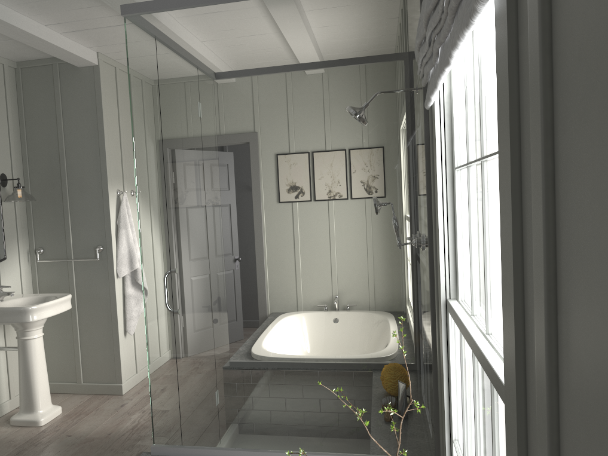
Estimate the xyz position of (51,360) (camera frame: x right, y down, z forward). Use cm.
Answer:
(-214, 112, 434)

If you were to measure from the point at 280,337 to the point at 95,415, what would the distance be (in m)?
2.44

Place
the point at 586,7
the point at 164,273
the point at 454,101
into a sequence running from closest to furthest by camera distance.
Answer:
the point at 586,7
the point at 454,101
the point at 164,273

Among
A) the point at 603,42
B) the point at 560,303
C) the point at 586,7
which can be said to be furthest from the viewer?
the point at 560,303

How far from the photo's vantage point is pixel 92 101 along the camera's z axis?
13.6 feet

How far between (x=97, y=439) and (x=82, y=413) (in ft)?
1.80

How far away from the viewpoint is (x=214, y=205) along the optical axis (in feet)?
7.02

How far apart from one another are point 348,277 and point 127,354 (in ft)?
9.77

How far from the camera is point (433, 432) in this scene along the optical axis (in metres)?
2.07

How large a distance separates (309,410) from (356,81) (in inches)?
51.6

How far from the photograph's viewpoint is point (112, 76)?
4.33 metres

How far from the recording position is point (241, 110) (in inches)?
82.8

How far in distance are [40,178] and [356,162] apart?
325 cm

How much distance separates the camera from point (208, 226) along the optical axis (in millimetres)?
2149

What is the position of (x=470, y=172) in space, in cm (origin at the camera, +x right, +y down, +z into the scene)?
(45, -15, 147)

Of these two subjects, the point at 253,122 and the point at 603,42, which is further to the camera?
the point at 253,122

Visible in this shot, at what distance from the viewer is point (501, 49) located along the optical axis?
31.6 inches

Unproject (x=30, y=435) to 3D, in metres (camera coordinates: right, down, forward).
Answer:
(-1.89, 1.44, 3.51)

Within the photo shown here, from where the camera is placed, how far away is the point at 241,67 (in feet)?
6.86

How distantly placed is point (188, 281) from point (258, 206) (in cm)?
44

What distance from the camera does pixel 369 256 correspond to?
6.78 ft

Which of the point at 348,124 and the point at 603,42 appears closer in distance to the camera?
the point at 603,42
